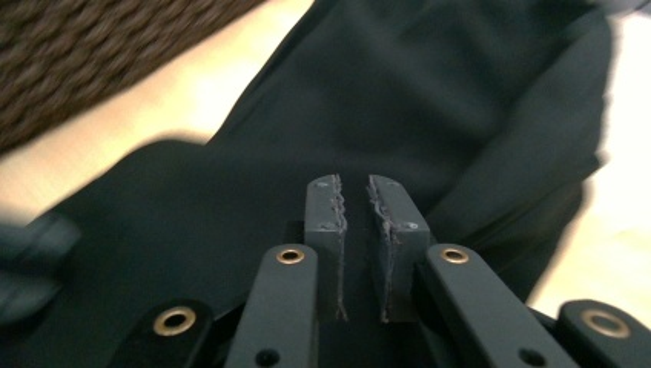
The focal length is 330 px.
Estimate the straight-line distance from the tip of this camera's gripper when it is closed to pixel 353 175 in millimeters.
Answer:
83

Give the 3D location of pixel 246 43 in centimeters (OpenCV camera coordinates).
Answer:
(-6.5, -11.6, 27.5)

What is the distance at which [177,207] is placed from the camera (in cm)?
20.0

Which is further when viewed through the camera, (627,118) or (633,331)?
(627,118)

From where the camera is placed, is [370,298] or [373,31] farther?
[373,31]

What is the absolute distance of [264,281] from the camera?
0.208 feet

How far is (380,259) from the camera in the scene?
84 mm

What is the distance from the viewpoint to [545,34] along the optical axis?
21.5 centimetres

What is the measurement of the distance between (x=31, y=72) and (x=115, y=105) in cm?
5.0

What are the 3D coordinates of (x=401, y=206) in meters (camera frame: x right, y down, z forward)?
(0.020, 0.006, 0.085)

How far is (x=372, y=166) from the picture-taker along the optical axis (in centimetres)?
19.6

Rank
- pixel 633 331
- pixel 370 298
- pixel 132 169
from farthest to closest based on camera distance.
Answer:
pixel 132 169
pixel 370 298
pixel 633 331

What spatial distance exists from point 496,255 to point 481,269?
108 millimetres

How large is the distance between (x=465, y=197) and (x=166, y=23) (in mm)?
241

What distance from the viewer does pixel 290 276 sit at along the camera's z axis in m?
0.065

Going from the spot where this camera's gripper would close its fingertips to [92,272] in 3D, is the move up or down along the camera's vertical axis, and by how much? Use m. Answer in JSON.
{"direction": "down", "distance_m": 0.043}

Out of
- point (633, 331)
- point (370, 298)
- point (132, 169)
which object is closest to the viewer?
point (633, 331)

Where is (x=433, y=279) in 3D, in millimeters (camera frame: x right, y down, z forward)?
(21, 19, 66)

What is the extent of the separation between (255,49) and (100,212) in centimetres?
16.5

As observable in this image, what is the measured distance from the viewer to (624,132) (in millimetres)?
203

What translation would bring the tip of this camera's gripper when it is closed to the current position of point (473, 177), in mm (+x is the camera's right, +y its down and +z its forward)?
(66, -10, 55)

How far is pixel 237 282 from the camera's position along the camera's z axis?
0.582 feet

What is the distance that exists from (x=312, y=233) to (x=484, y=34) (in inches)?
8.12

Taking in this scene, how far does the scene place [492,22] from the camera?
0.721 ft

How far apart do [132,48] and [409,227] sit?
253 mm

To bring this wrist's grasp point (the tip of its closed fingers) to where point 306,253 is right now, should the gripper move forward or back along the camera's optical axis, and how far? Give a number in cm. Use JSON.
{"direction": "back", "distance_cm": 4.1}
